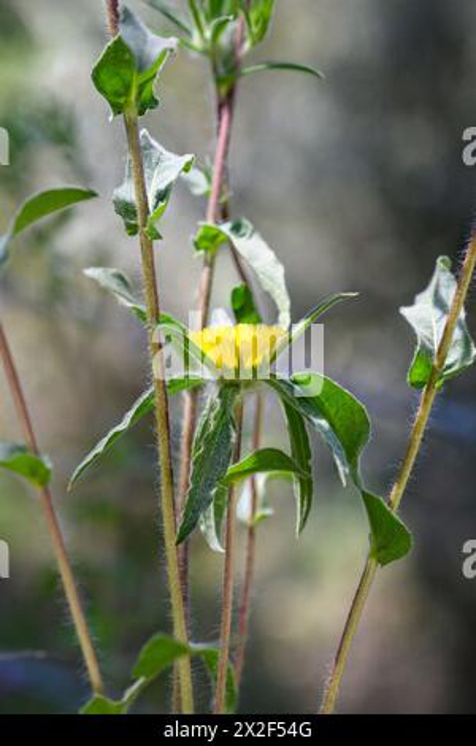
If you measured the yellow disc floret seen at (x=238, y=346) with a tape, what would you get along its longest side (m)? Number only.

0.017

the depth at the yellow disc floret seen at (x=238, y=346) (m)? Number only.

0.298

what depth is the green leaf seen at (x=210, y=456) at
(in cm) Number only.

28.7

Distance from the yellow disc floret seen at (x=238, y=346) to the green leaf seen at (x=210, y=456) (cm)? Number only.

2.4

